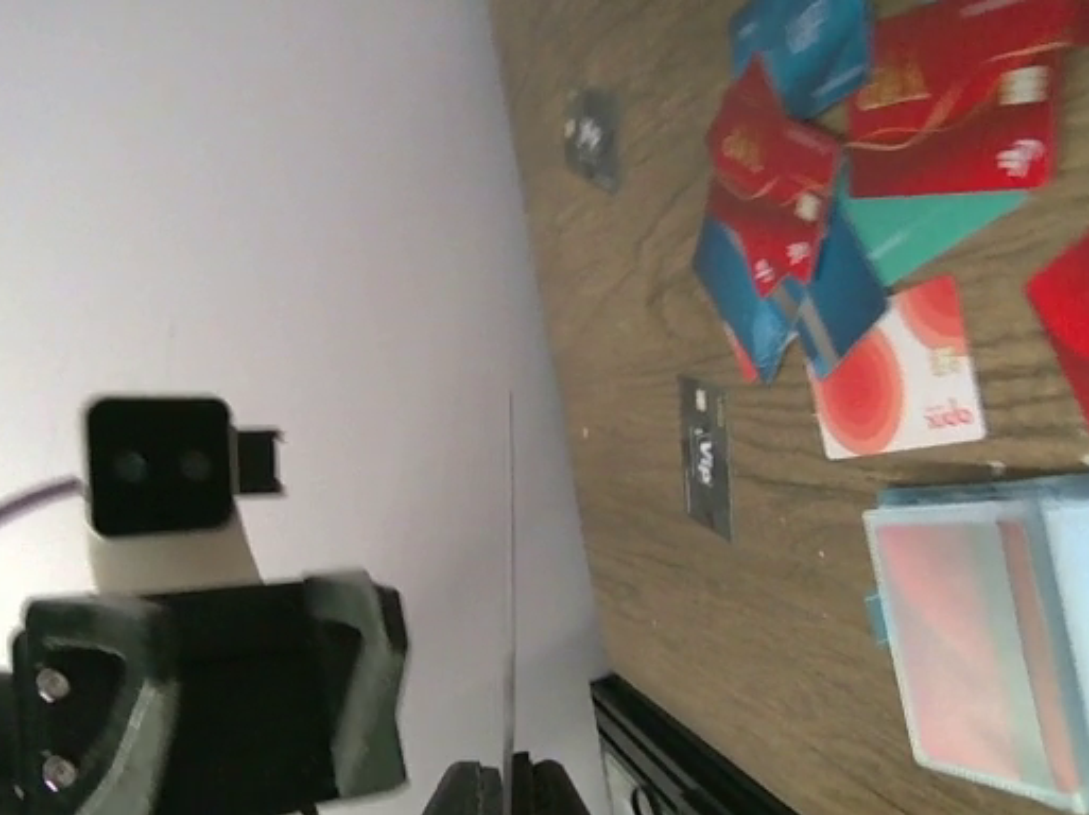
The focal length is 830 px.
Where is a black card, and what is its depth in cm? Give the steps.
Position in the image: (705, 476)
Edge pixels: (702, 380), (708, 524)
Span in the image = sqrt((708 - 702)**2 + (524 - 380)**2) = 144 px
Actual span ~ 8.2 cm
Distance = focal length * actual span / span in the image = 830 * 8.2 / 144 = 47.3 cm
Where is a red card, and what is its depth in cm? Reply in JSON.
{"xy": [956, 105], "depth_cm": 24.3}
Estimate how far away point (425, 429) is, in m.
0.735
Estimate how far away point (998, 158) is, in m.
0.233
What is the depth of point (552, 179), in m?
0.591
